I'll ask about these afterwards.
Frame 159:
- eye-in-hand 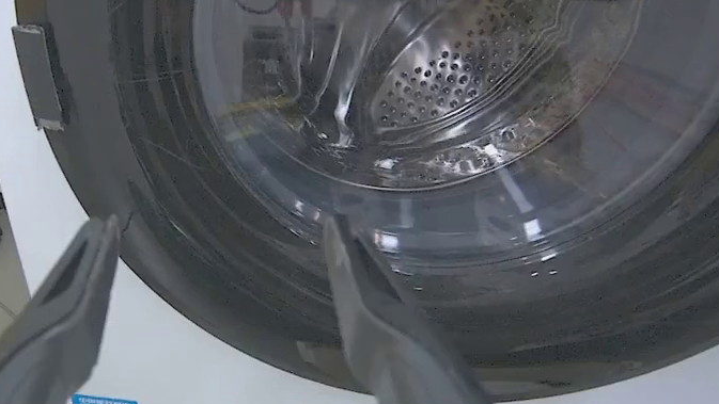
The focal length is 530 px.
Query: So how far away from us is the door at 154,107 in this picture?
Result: 30.3 cm or so.
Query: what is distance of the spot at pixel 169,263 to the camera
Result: Somewhere near 34.1 cm.
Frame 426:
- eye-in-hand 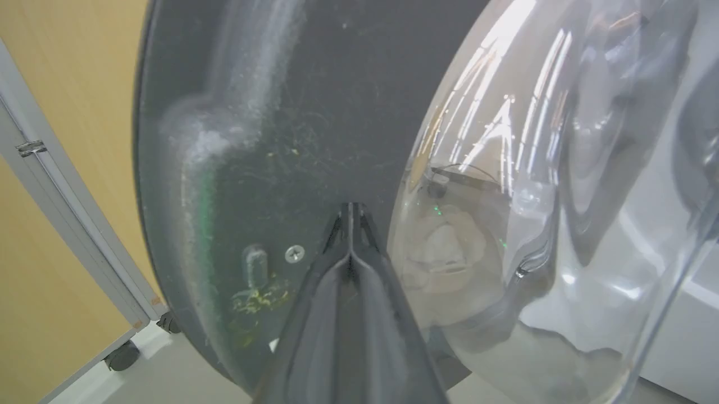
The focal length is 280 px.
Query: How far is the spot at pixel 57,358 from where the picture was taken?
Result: Looks like 52.2 cm.
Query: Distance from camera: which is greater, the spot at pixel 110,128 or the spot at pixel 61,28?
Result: The spot at pixel 110,128 is more distant.
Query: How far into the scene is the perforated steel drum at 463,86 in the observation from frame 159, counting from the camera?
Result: I'd estimate 37.5 cm.
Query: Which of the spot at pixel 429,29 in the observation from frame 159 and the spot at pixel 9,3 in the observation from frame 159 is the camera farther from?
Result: It would be the spot at pixel 429,29 in the observation from frame 159.
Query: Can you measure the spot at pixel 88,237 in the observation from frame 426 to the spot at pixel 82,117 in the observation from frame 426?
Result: approx 23.7 cm
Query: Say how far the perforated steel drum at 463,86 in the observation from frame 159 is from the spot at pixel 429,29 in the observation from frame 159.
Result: 4.7 cm or so.
